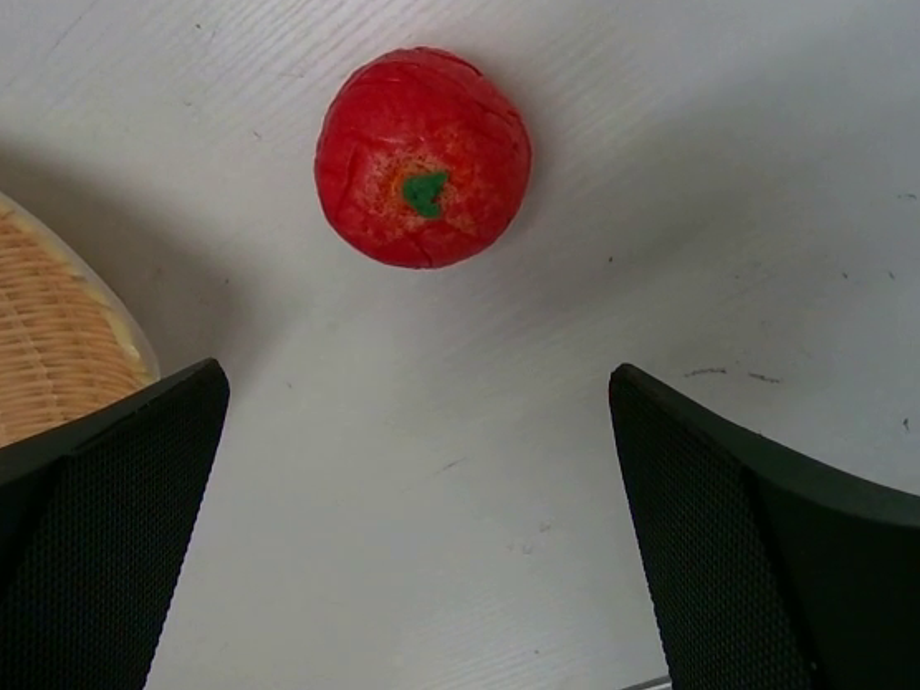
Left or right: where is the basket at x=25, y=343 relative to the jaws?
A. right
B. left
B
Say the depth of the basket.
A. 0.07 metres
B. 0.29 metres
C. 0.14 metres
D. 0.03 metres
B
